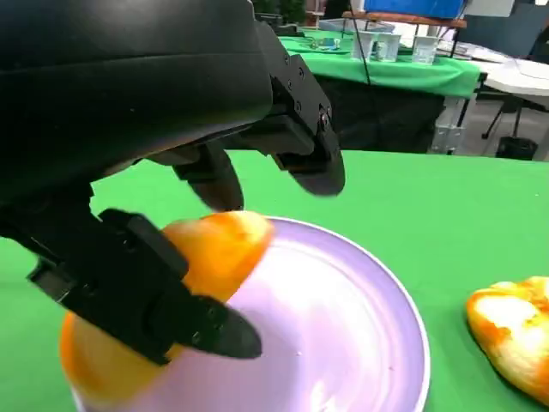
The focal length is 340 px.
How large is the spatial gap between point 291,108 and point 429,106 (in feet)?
2.503

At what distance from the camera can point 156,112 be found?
0.066 m

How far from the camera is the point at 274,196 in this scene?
0.375m

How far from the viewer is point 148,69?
6.4cm

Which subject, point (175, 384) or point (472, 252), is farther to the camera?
point (472, 252)

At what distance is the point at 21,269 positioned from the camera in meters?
0.254

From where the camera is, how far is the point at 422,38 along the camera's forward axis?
0.759 metres

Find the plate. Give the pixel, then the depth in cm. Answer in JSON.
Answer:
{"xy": [343, 334], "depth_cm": 21.7}

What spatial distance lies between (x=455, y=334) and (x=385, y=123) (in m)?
0.667

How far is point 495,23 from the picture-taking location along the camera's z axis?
1199mm

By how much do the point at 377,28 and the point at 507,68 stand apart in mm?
446

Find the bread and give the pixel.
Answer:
[213, 264]

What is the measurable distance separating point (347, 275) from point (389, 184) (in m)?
0.199

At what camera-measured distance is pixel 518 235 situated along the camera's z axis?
332mm

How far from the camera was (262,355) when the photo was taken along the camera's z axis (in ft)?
0.664

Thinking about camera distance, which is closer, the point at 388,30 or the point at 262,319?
the point at 262,319

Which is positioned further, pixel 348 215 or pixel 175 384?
pixel 348 215

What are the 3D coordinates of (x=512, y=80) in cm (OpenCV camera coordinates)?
(57.0, -31.2, 81.5)

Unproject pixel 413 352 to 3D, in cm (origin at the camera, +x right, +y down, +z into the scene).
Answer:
(7.9, 8.6, 19.7)
